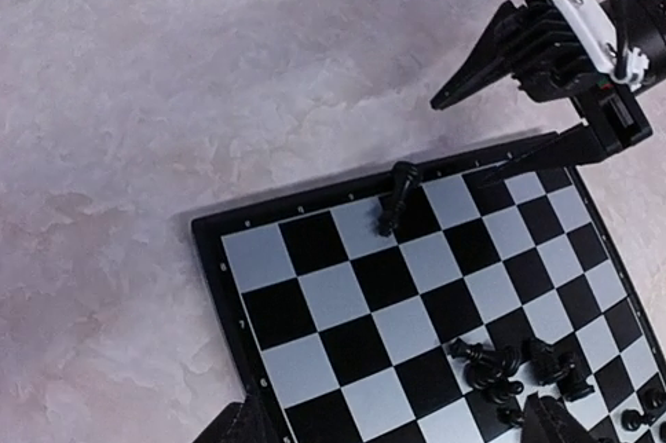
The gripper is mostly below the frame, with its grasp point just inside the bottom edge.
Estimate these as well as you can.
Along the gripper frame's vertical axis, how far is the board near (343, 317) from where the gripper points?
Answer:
down: 88 millimetres
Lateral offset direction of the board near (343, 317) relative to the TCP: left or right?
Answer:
left
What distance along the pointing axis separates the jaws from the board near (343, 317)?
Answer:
approximately 134 millimetres
